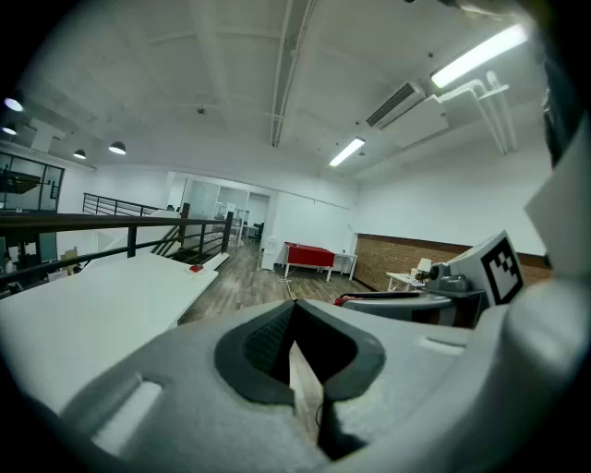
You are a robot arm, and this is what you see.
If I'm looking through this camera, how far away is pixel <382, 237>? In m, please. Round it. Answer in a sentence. I'd estimate 3.2m.
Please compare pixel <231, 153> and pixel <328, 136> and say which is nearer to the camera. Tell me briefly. Pixel <328, 136>.
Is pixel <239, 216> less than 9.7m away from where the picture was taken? Yep.
